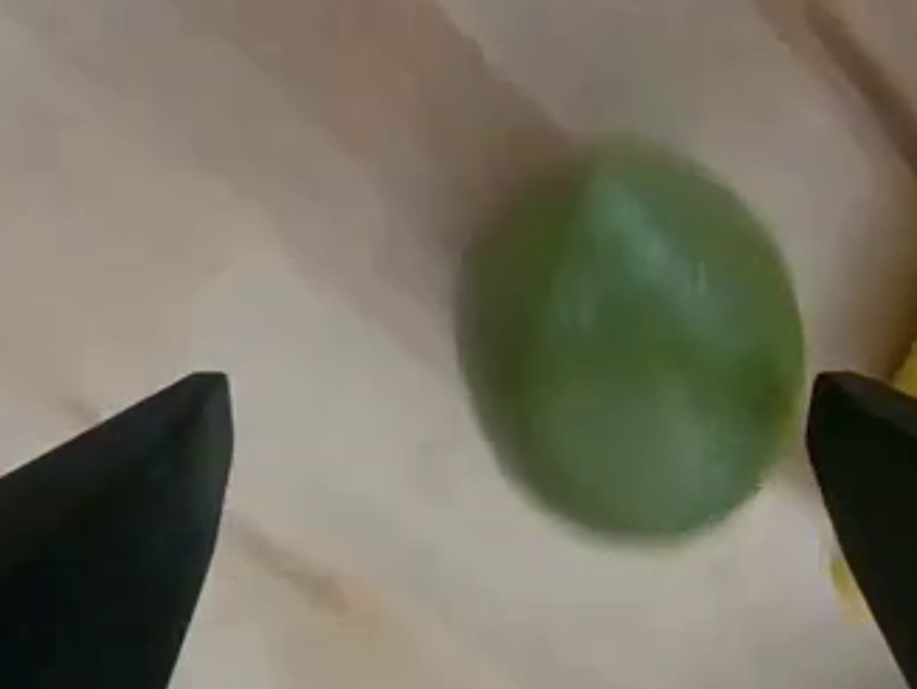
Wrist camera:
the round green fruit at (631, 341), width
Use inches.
~2.3 in
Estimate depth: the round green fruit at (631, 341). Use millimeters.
~139 mm
